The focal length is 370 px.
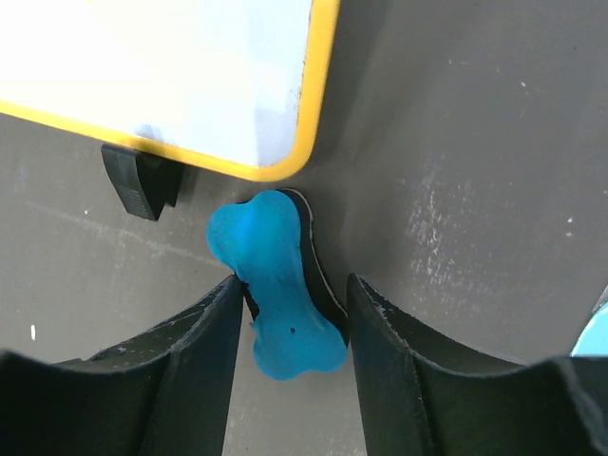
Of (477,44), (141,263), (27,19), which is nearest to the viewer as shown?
(27,19)

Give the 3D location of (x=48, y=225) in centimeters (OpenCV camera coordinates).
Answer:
(-12.0, -0.3, 17.3)

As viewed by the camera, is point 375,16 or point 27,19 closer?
point 27,19

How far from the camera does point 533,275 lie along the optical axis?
0.15 meters

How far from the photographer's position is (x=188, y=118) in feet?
0.39

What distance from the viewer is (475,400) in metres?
0.05

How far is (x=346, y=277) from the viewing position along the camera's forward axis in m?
0.16

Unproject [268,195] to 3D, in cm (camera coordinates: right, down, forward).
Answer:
(-1.3, -1.3, 13.8)

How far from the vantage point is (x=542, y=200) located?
14.1 centimetres

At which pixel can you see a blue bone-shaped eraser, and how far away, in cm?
(276, 304), 14.3 cm

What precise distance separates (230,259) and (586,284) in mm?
140

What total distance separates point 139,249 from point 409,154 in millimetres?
125

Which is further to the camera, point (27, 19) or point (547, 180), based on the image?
point (547, 180)

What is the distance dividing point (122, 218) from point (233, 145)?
77 mm

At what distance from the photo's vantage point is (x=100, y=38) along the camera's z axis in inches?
4.18

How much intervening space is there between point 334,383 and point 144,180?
0.12m

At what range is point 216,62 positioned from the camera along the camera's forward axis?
10.3 centimetres

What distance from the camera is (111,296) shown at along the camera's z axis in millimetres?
176
